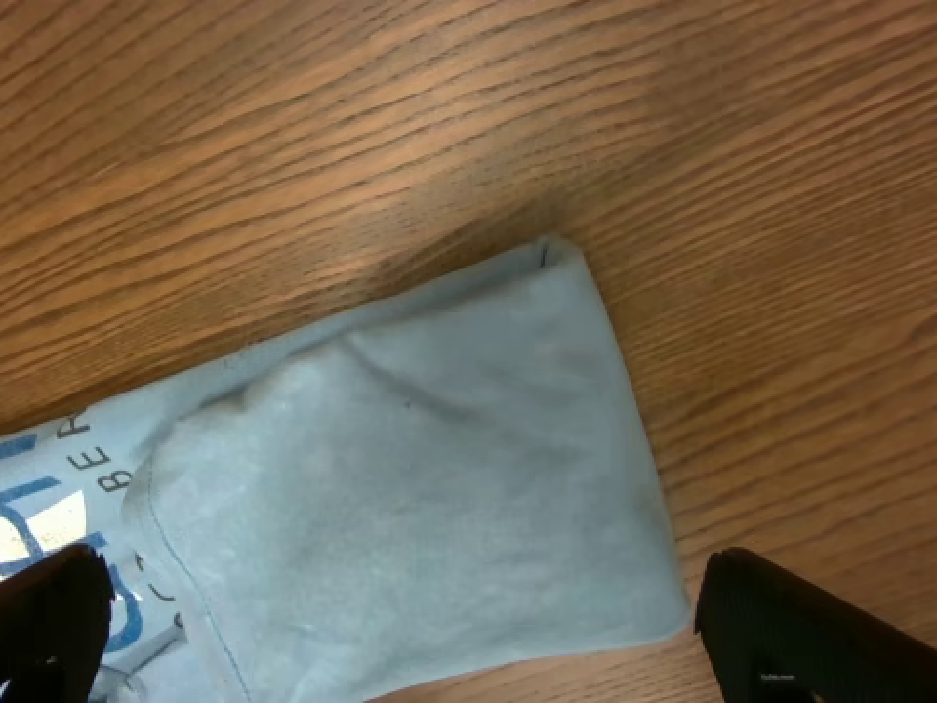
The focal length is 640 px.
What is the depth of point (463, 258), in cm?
23.4
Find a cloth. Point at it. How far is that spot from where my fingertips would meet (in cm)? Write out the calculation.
Where the fingertips would meet: pixel (402, 581), depth ≈ 9.5 cm
Cloth: pixel (399, 524), depth ≈ 22.2 cm
Ahead = object depth − fingertip depth = 22.2 − 9.5 = 12.7 cm
Right of the fingertips ≈ -0.1 cm
Down from the fingertips ≈ 2.7 cm
Total distance = √(ahead² + right² + down²) = √(12.7² + (-0.1)² + 2.7²) = 13.0 cm
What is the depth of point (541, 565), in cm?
22.3
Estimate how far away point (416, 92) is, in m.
0.222
